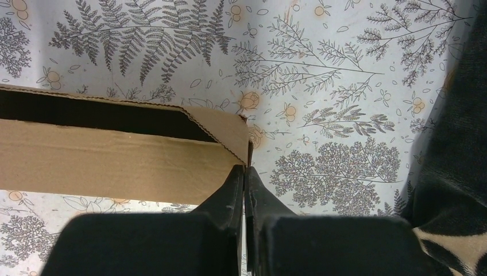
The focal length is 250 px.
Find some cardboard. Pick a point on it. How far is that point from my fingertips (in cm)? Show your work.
Where the fingertips would meet: pixel (244, 171), depth ≈ 14.9 cm
Cardboard: pixel (88, 146), depth ≈ 15.7 cm
Ahead = object depth - fingertip depth = 15.7 - 14.9 = 0.8 cm
Right of the fingertips ≈ -9.9 cm
Down from the fingertips ≈ -1.5 cm
Distance = sqrt(ahead^2 + right^2 + down^2) = sqrt(0.8^2 + (-9.9)^2 + (-1.5)^2) = 10.0 cm
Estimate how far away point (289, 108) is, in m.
0.26
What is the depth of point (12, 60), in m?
0.22
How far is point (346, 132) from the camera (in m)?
0.27
